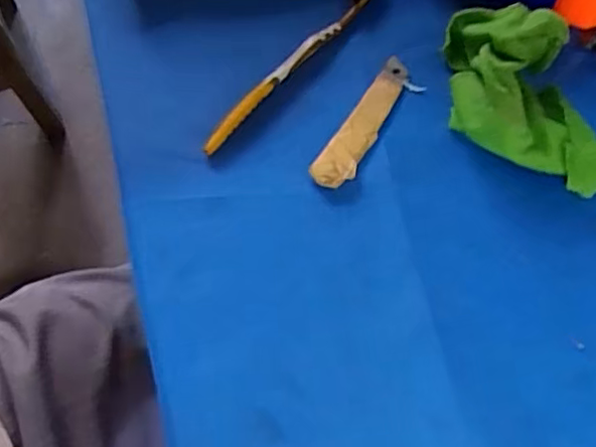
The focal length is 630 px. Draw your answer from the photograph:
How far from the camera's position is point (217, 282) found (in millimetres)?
368

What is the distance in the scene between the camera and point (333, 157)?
0.391 m

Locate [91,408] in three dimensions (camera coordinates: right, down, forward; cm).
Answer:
(-14.2, 12.7, 44.0)

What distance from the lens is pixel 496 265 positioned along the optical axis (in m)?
0.365

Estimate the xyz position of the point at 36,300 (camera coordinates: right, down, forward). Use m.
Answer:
(-0.194, 0.057, 0.477)

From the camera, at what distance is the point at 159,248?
375 mm

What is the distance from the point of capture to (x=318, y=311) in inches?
14.07

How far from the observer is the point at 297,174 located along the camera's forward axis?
0.389 m

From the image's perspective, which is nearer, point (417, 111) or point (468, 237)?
point (468, 237)

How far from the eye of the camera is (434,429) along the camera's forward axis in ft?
1.070

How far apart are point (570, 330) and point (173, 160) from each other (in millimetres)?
256

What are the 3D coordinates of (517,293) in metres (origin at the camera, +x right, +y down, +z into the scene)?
(0.126, 0.040, 0.357)

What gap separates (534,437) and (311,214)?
17.3 centimetres

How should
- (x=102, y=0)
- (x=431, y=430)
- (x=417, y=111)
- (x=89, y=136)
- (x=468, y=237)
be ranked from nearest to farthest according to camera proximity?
(x=431, y=430) < (x=468, y=237) < (x=417, y=111) < (x=102, y=0) < (x=89, y=136)

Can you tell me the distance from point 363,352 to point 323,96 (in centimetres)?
17.0

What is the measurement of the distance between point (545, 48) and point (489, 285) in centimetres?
15.5

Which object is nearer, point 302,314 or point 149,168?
point 302,314

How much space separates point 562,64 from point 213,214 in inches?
10.21

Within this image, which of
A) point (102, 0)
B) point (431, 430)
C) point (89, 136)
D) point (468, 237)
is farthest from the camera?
point (89, 136)

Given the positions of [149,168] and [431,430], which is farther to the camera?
[149,168]

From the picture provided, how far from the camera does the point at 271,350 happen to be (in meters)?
0.349

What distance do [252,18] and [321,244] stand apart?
18.2 centimetres

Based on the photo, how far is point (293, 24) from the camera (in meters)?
0.435
